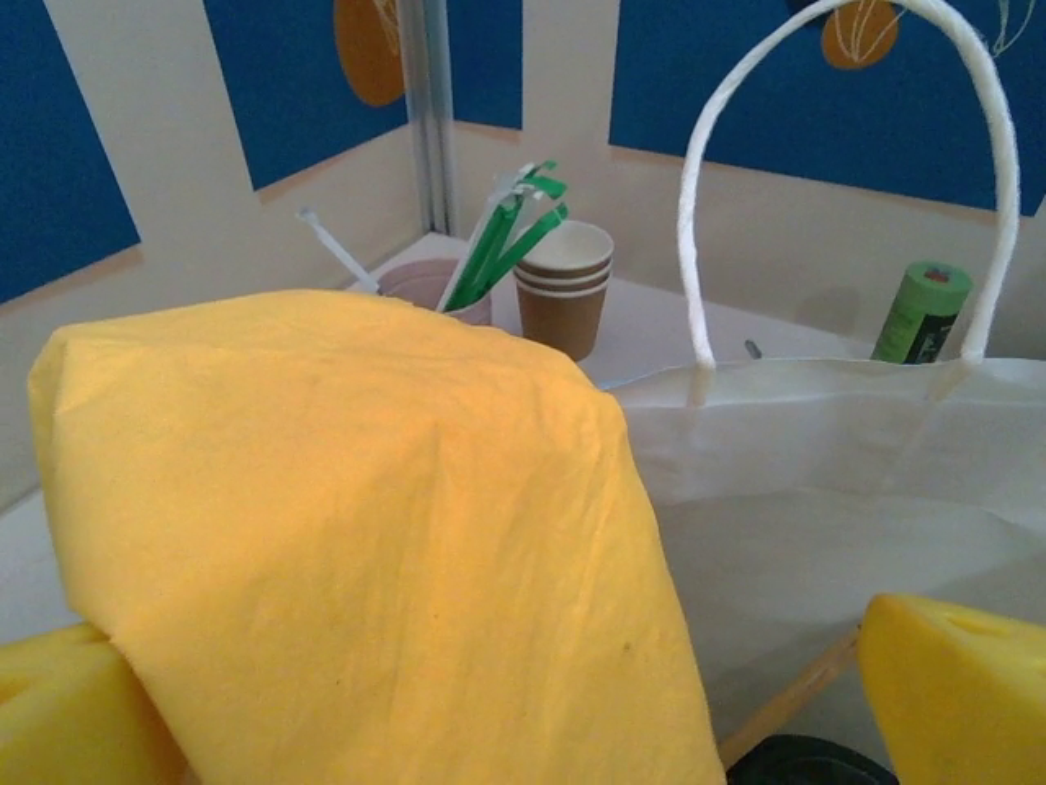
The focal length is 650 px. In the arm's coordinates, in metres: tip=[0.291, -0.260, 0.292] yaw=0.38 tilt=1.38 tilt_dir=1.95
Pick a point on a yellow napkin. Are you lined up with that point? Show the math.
Yellow napkin: at (353, 524)
Going straight down, the gripper lands at: (536, 687)
Offset right in the picture ≈ -0.026 m
Offset up in the picture ≈ 0.010 m
Picture right, in the arm's axes = (cos(yaw), sin(yaw)) = (cos(0.38), sin(0.38)) = (0.929, 0.371)
Picture up, in the arm's axes = (-sin(yaw), cos(yaw)) = (-0.371, 0.929)
Move = offset right × picture right + offset up × picture up = -0.026 × (0.929, 0.371) + 0.010 × (-0.371, 0.929) = (-0.028, 0.000) m
Target = tip + move = (0.291, -0.260) + (-0.028, 0.000) = (0.263, -0.260) m
Length of the move = √((-0.028)² + 0.000²) = 0.028 m
Lined up (within 0.02 m)? 0.028 ≥ 0.02, so no
